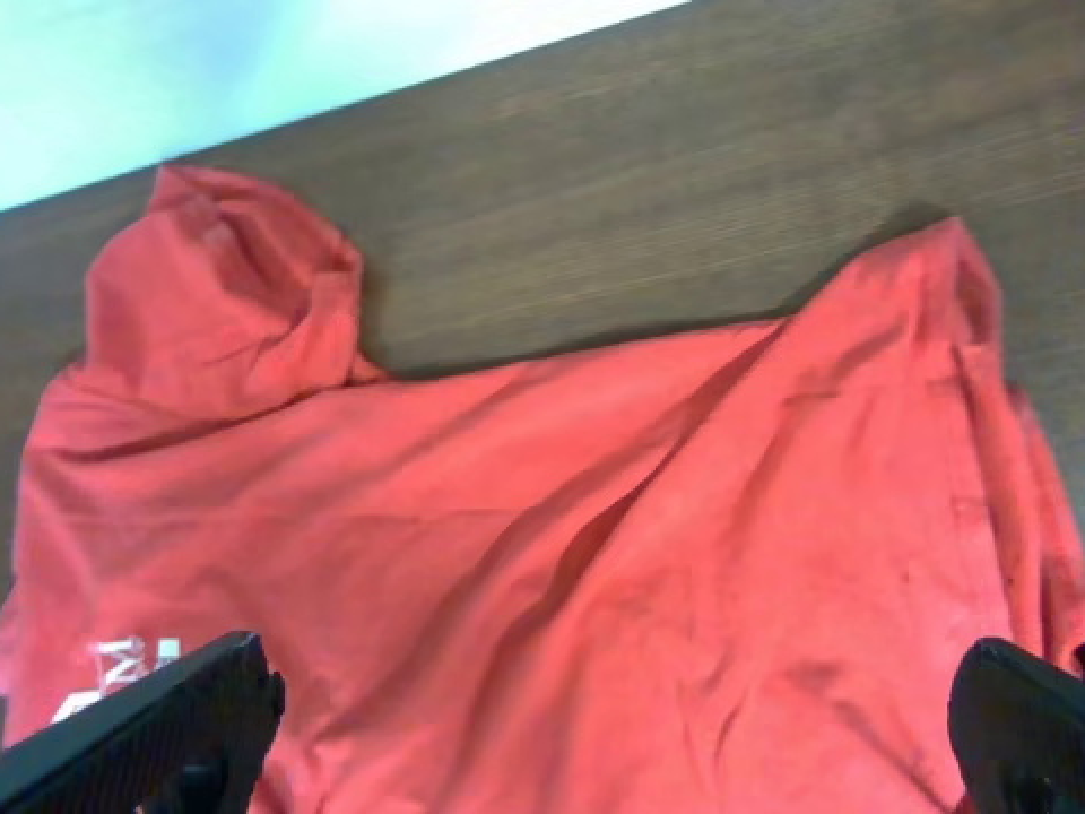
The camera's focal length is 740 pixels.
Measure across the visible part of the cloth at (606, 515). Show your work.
Real size ≈ 60.3 cm
Edge pixels: (21, 475), (1081, 549)
Apparent size = √((1081 − 21)² + (549 − 475)²) = 1063 px
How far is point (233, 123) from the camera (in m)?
0.437
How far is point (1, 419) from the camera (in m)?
0.479
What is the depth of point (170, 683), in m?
0.075
